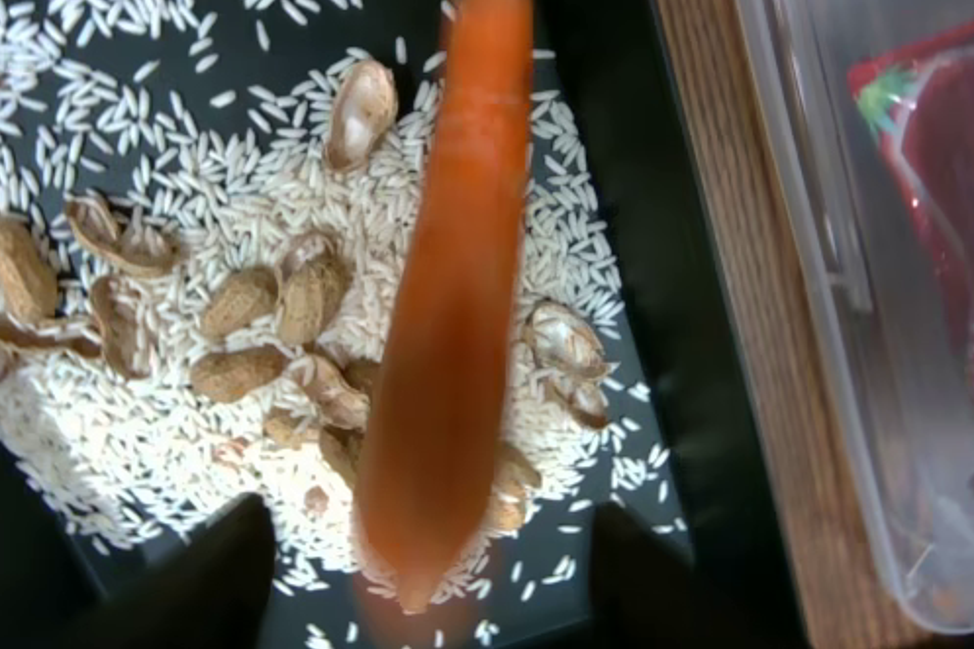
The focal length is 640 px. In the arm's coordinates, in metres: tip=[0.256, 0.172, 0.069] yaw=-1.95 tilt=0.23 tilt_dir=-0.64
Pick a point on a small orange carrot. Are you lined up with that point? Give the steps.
Small orange carrot: pixel (481, 132)
Where the gripper would land: (412, 369)
Offset right in the image ≈ 0.015 m
Offset up in the image ≈ 0.059 m
Image right, in the arm's axes = (cos(yaw), sin(yaw)) = (cos(-1.95), sin(-1.95)) = (-0.370, -0.929)
Image up, in the arm's axes = (-sin(yaw), cos(yaw)) = (0.929, -0.370)
Move = offset right × image right + offset up × image up = 0.015 × (-0.370, -0.929) + 0.059 × (0.929, -0.370) = (0.049, -0.036) m
New position = tip + move = (0.256, 0.172) + (0.049, -0.036) = (0.305, 0.136) m
Length of the move = √(0.049² + (-0.036)²) = 0.061 m
Lined up (within 0.02 m)? 0.061 ≥ 0.02, so no
